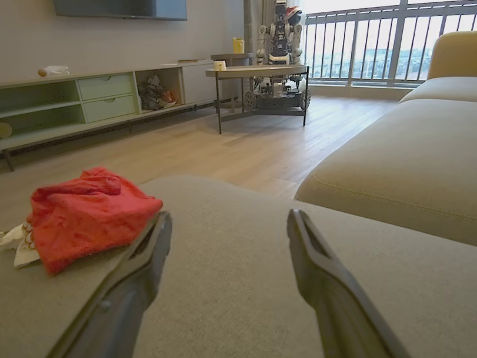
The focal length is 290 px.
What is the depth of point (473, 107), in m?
1.067
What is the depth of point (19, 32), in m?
1.895
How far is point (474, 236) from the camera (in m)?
0.456
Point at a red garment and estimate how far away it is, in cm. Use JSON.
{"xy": [94, 211], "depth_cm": 33.5}
